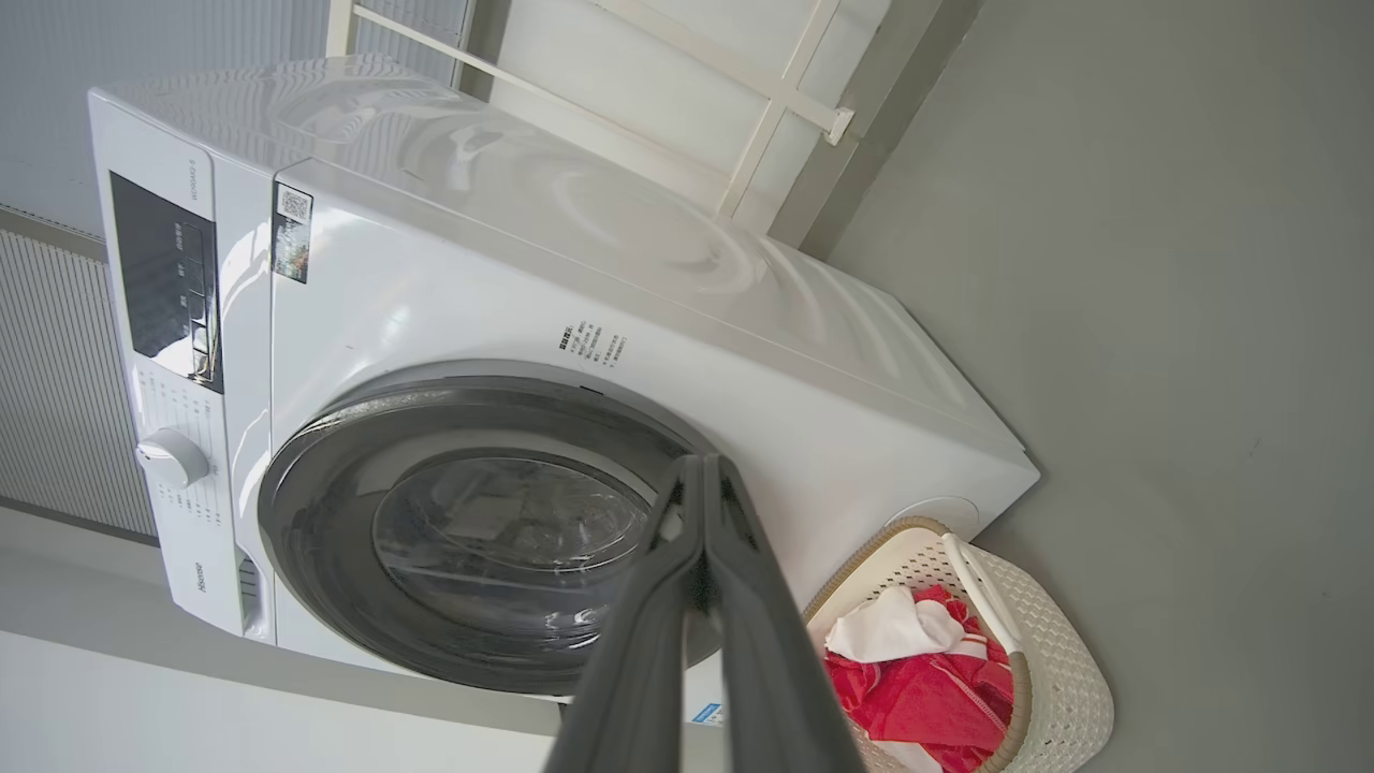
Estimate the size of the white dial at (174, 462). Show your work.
Physical size: about 5.3 cm
Endpoints: (153, 433), (190, 484)
Size in the image = sqrt((190 - 153)^2 + (484 - 433)^2) = 63 px
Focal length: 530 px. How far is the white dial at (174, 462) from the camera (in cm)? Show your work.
Distance from the camera = focal length * physical size / size in the image = 530 * 5.3 / 63 = 44.6 cm
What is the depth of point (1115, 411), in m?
0.520
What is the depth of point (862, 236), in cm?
117.0
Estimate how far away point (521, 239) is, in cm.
42.9
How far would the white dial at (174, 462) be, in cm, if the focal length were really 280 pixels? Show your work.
Distance from the camera = focal length * physical size / size in the image = 280 * 5.3 / 63 = 23.6 cm
